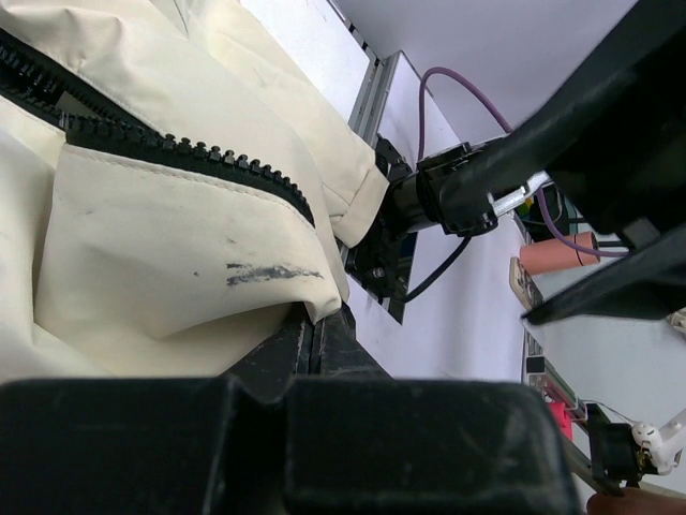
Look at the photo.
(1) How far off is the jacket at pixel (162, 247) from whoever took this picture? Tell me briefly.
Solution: Its depth is about 4.1 in.
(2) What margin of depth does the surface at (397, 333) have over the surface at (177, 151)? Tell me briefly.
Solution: 14.6 in more distance.
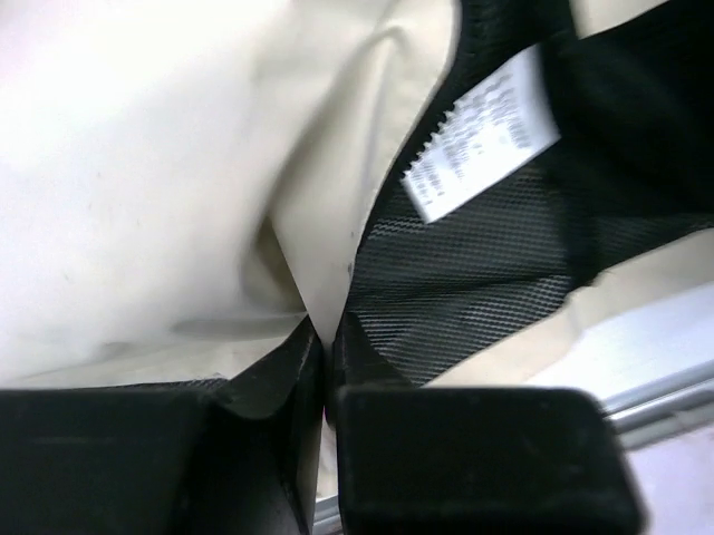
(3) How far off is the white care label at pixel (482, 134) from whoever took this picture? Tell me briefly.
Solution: Its depth is about 6.3 in.
